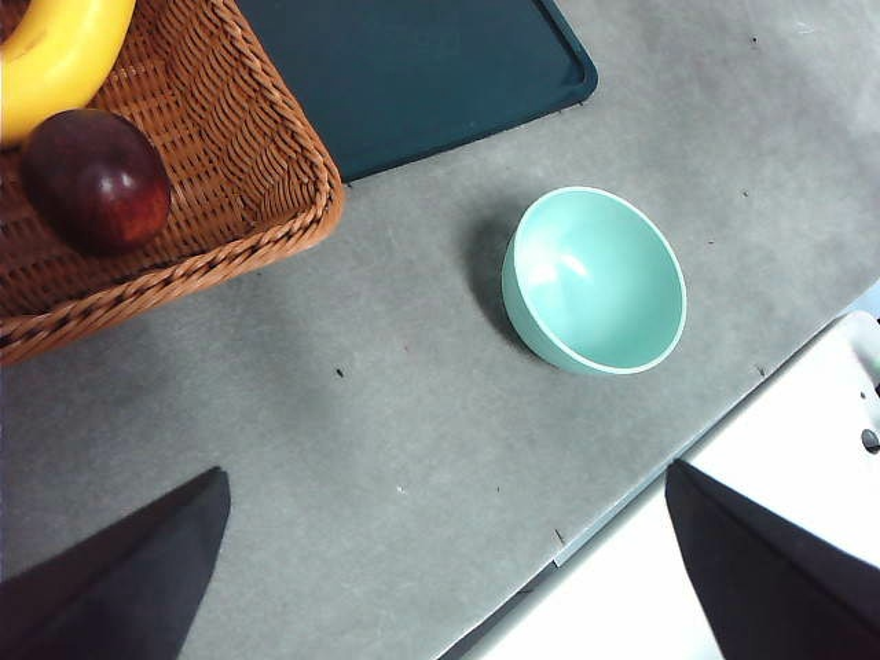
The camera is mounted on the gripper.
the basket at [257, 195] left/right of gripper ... left
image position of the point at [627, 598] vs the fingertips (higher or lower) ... lower
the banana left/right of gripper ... left
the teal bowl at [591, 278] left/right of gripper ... right
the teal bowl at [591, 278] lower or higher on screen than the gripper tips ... higher
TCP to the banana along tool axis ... 212 millimeters
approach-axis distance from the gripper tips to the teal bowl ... 311 millimeters
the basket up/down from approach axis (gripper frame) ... up 20 millimeters
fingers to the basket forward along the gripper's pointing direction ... 243 millimeters
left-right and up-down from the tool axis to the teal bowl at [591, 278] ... right 96 millimeters; down 46 millimeters
